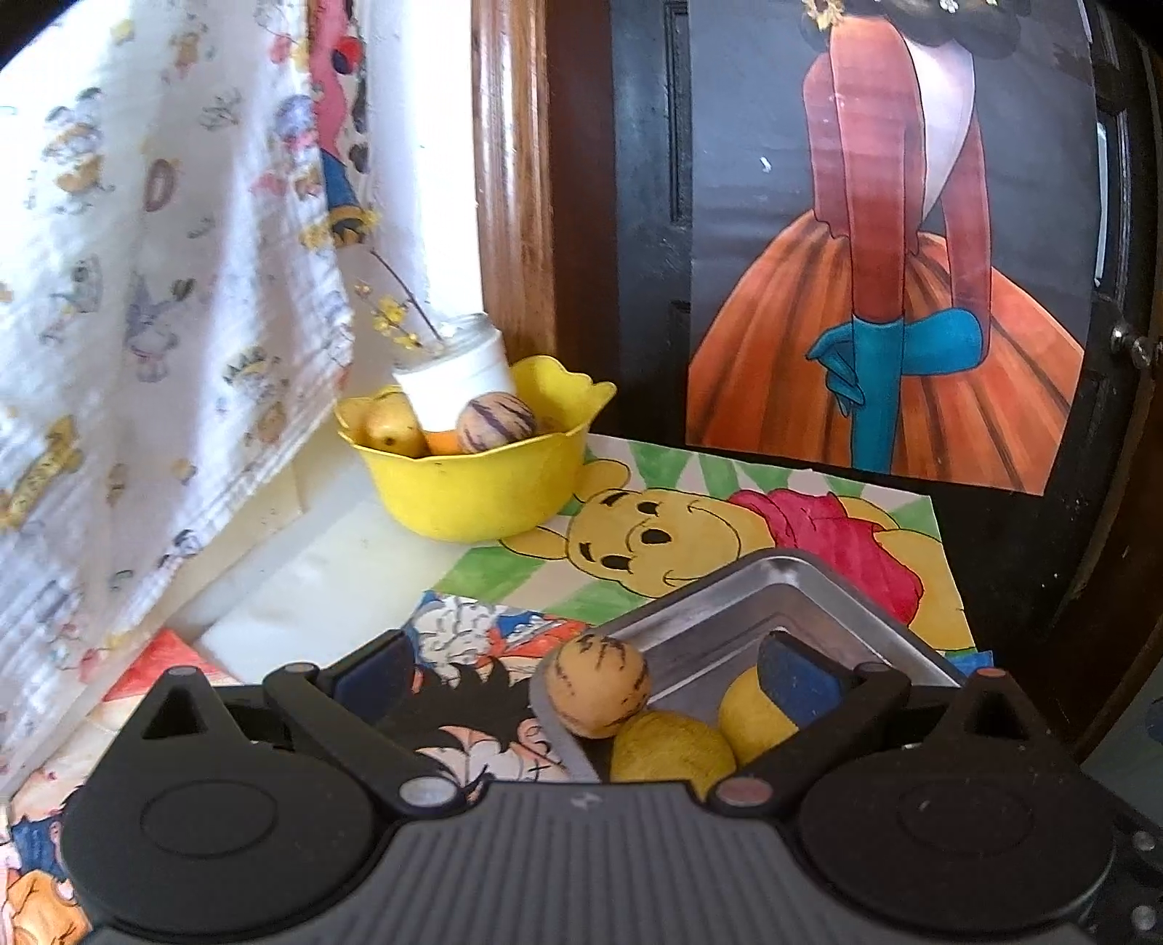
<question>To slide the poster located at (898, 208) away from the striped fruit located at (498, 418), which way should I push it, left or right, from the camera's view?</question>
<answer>Right.</answer>
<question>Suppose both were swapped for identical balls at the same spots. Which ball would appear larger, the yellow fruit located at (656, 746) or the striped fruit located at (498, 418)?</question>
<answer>The yellow fruit.</answer>
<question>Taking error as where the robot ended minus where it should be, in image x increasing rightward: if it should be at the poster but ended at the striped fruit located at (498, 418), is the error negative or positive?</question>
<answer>Negative.</answer>
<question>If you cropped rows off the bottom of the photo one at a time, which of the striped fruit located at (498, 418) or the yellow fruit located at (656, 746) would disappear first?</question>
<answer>The yellow fruit.</answer>
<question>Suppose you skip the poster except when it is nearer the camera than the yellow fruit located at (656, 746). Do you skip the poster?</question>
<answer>Yes.</answer>
